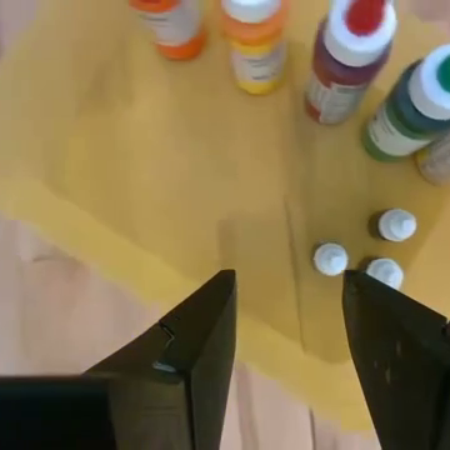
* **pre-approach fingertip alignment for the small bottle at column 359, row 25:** right 3.0 cm, up 7.3 cm
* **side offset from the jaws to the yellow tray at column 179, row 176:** left 6.2 cm
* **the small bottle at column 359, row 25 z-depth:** 16.4 cm
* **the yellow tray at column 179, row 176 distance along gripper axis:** 15.9 cm
